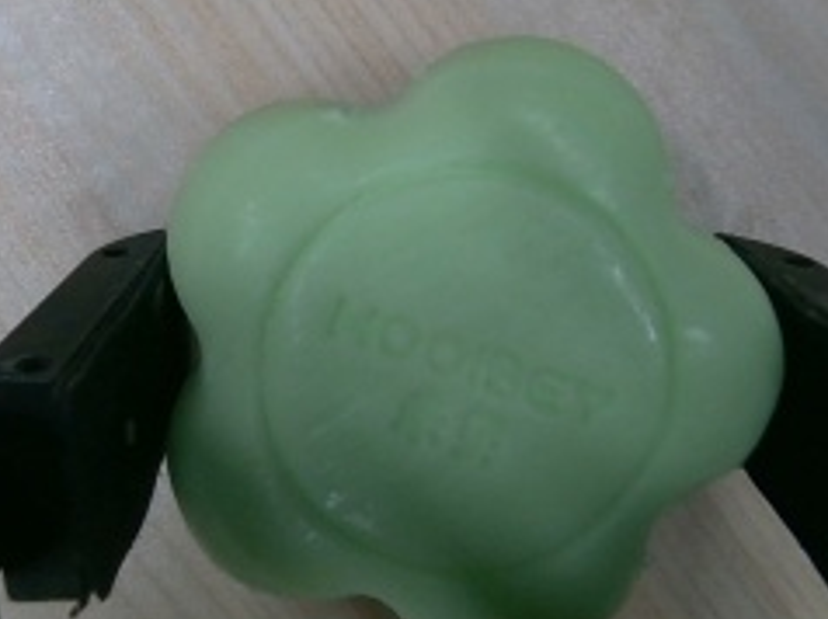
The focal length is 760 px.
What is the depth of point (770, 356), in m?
0.067
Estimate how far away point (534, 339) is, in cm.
6.2
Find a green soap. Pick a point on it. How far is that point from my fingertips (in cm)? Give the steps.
Where the fingertips would meet: at (427, 262), depth ≈ 11.2 cm
Green soap: at (488, 370), depth ≈ 6.2 cm
Forward = object depth - fingertip depth = 6.2 - 11.2 = -5.0 cm
Right of the fingertips ≈ 0.1 cm
Down from the fingertips ≈ 0.6 cm
Distance = sqrt(forward^2 + right^2 + down^2) = sqrt((-5.0)^2 + 0.1^2 + 0.6^2) = 5.0 cm
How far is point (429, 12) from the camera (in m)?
0.103
